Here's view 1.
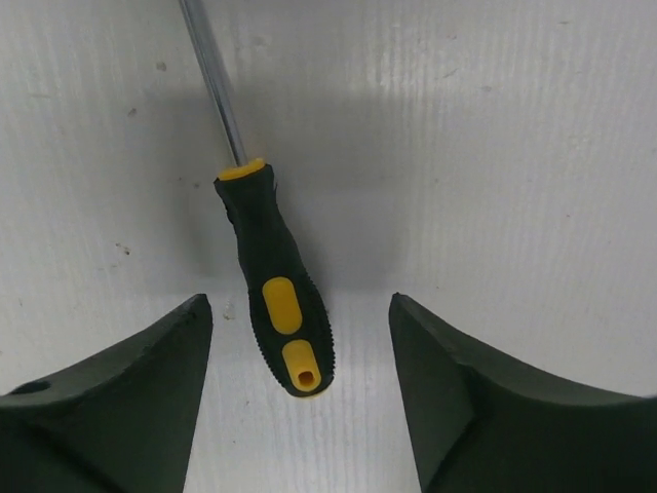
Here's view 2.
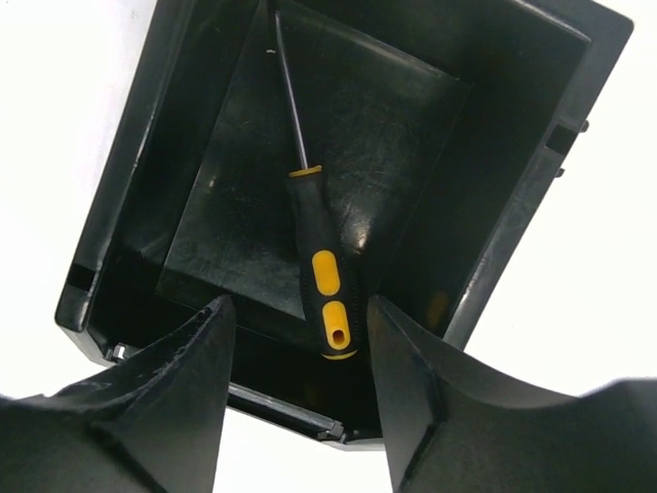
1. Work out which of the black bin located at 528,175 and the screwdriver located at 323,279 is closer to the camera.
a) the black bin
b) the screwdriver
a
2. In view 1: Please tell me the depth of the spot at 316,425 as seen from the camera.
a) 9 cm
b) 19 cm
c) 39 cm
b
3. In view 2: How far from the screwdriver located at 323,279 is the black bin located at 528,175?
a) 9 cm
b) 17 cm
a
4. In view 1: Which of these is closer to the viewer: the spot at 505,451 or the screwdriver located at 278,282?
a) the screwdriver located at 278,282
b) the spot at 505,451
b
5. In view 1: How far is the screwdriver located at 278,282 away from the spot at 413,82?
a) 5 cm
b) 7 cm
b
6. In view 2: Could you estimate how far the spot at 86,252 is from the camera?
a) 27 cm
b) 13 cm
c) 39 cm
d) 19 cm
b
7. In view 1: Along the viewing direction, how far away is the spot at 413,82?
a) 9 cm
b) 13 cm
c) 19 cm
b
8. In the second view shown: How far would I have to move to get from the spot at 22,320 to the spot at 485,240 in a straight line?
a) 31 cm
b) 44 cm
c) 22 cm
c
